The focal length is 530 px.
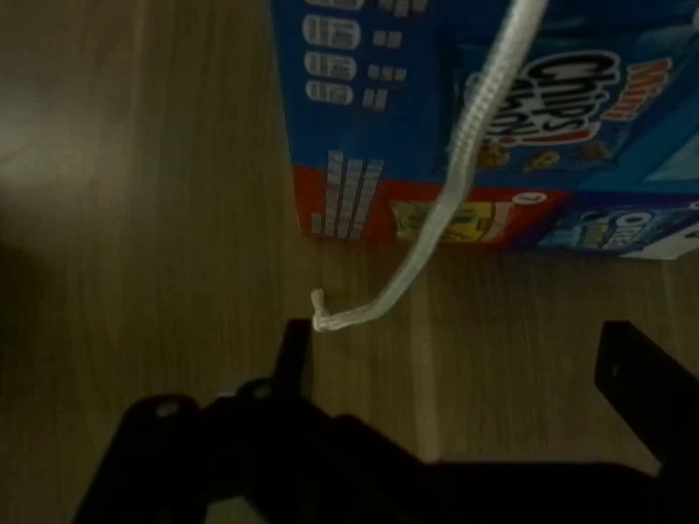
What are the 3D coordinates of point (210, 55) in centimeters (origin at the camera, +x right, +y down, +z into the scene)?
(-9.0, -13.3, 34.6)

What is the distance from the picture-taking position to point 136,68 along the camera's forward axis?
1.112 feet

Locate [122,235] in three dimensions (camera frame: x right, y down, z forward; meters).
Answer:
(-0.133, -0.016, 0.315)

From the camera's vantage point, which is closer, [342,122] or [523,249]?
[342,122]

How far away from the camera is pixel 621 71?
13.8cm

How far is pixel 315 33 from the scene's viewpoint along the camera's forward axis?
0.127m

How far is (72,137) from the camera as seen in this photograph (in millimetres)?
324

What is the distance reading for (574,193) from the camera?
224 millimetres

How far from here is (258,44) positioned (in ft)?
1.152

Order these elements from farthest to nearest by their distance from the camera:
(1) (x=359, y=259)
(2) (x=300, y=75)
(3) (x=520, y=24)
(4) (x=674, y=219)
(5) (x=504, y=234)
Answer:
(1) (x=359, y=259), (5) (x=504, y=234), (4) (x=674, y=219), (2) (x=300, y=75), (3) (x=520, y=24)

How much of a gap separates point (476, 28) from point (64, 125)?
0.944 ft

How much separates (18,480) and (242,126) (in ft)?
0.764

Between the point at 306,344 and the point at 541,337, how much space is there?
22.8 centimetres

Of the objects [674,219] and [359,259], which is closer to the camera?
[674,219]

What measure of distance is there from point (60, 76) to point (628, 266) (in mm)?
377

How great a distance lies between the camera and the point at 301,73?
145 millimetres

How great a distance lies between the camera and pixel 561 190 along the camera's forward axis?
8.67 inches

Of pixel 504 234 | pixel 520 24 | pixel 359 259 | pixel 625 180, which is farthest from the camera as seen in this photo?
pixel 359 259

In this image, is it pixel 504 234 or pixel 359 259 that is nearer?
pixel 504 234

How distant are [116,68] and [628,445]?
389mm

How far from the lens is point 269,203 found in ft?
1.079

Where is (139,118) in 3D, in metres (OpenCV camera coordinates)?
(-0.129, -0.089, 0.332)

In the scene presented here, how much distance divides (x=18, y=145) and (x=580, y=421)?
1.223 feet
